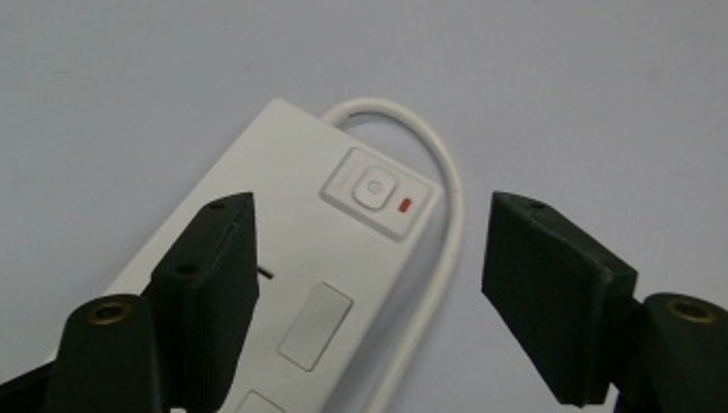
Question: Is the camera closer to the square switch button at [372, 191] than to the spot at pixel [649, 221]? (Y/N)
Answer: Y

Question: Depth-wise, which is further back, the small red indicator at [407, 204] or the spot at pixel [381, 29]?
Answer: spot at pixel [381, 29]

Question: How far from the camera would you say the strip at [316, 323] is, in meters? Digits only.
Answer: 0.162

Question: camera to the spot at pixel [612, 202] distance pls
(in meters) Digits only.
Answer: 0.232

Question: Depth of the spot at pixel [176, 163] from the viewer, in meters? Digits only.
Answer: 0.212

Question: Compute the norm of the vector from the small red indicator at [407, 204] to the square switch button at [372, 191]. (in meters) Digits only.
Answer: 0.015

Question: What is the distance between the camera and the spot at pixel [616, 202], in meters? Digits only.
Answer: 0.232

